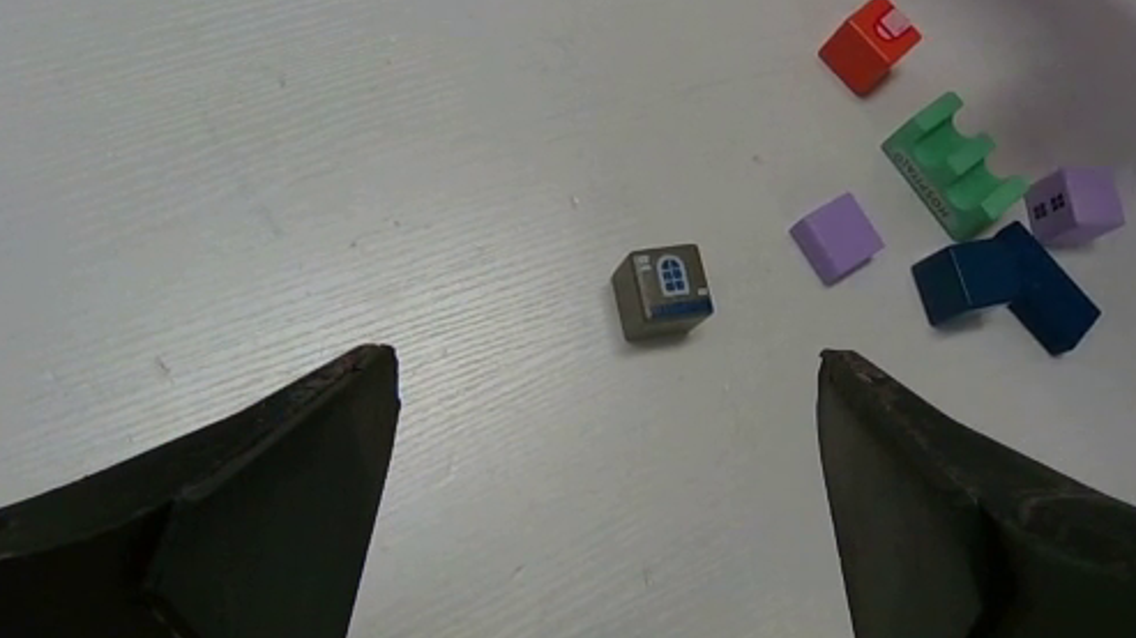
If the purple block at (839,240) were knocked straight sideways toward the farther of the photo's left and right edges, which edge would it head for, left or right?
left

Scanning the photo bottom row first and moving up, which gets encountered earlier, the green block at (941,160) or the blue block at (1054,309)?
the blue block

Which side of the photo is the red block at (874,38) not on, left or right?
left

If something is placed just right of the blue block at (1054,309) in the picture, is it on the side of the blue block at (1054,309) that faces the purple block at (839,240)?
no

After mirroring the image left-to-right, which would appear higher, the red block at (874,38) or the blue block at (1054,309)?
the red block

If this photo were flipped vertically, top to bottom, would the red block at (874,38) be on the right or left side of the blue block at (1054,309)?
left

